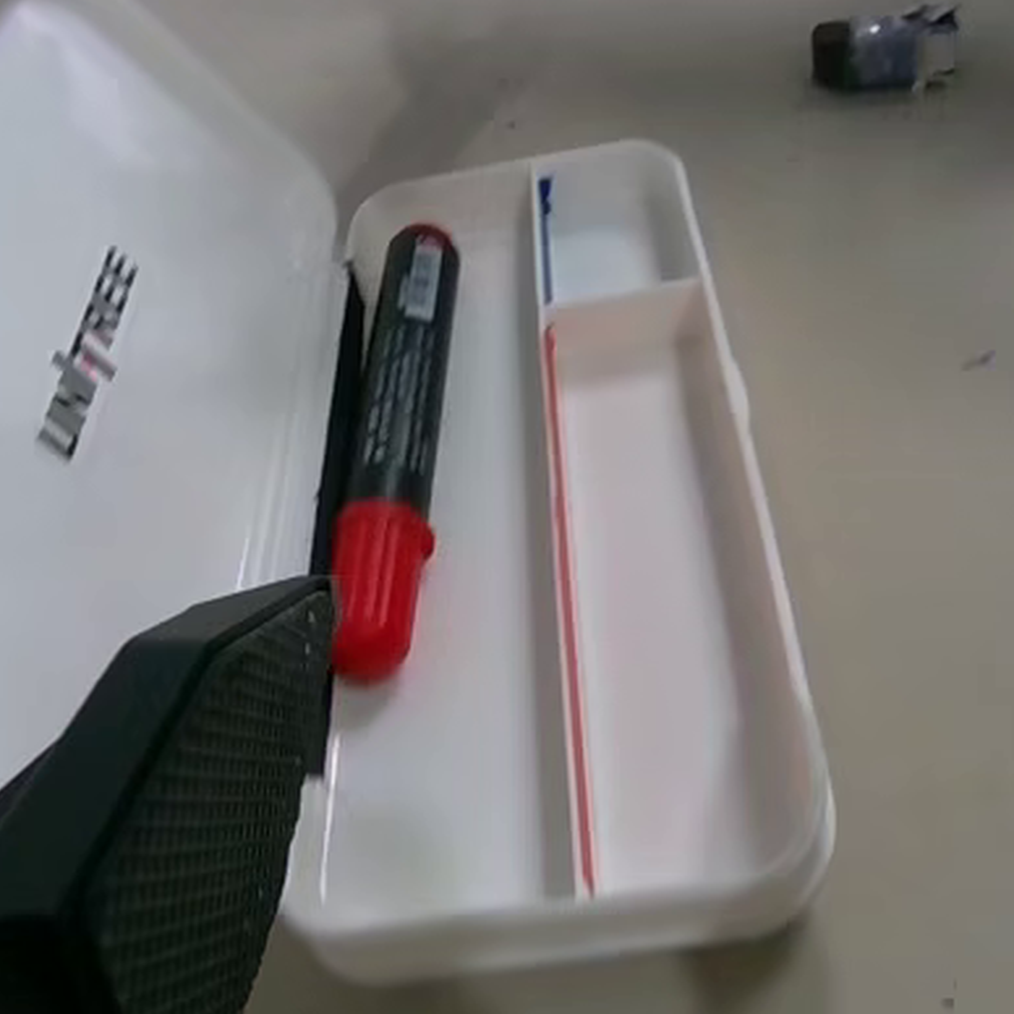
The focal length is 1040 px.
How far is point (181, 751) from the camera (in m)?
0.07
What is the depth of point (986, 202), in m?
0.26
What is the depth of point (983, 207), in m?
0.26
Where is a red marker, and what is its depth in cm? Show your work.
Pixel: (385, 537)
Edges: (355, 449), (436, 457)
Size in the image = √((436 − 355)² + (457 − 449)²) = 81 px
Real size ≈ 1.6 cm
Distance = focal length × real size ÷ size in the image = 1040 × 1.6 ÷ 81 = 20.5 cm
